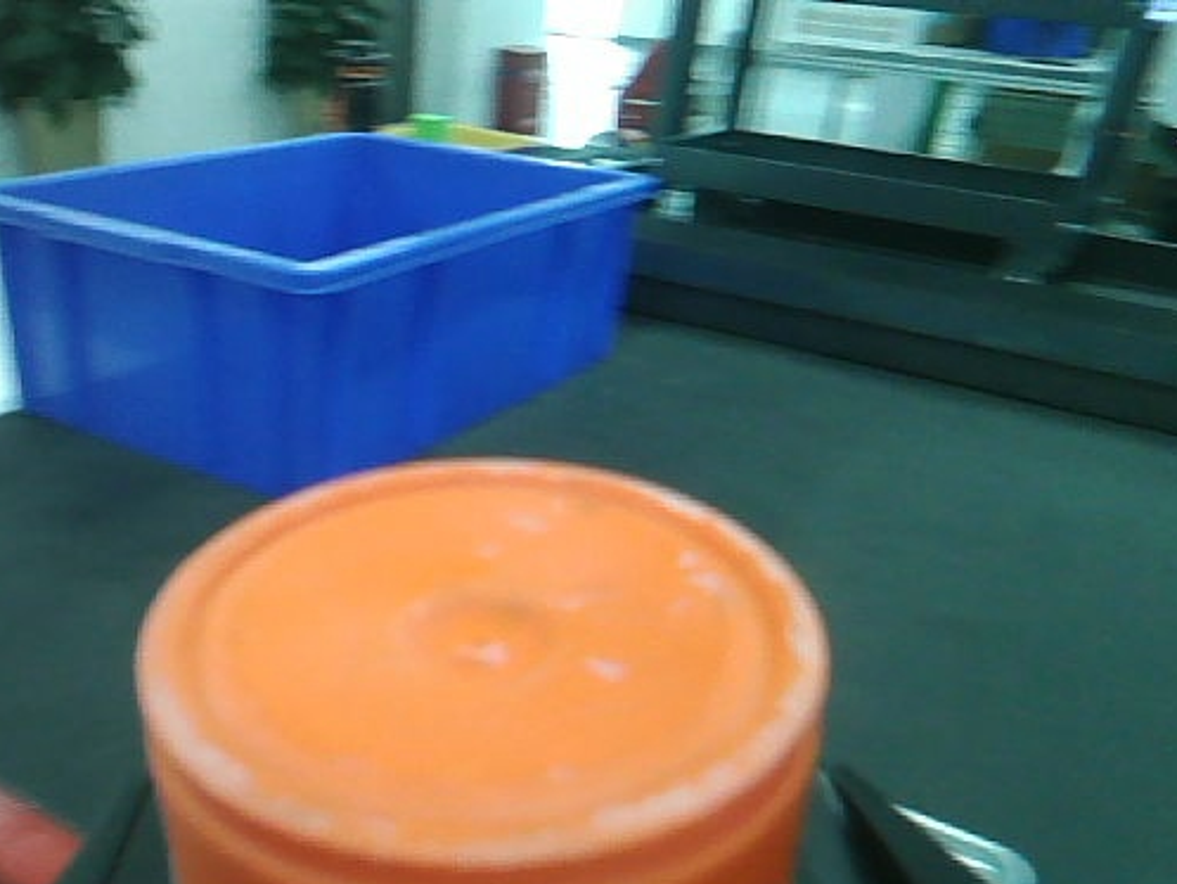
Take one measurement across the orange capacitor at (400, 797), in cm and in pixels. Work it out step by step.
True span: about 4.3 cm
Edges: (159, 797), (808, 797)
Span in the image = 808 - 159 = 649 px
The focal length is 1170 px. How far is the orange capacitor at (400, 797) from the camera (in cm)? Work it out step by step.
Distance = focal length * true span / span in the image = 1170 * 4.3 / 649 = 7.8 cm
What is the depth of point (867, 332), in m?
1.08
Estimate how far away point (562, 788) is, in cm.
7.2
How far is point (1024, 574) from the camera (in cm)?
78.0
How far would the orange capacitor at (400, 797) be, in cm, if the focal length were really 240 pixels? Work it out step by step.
Distance = focal length * true span / span in the image = 240 * 4.3 / 649 = 1.6 cm
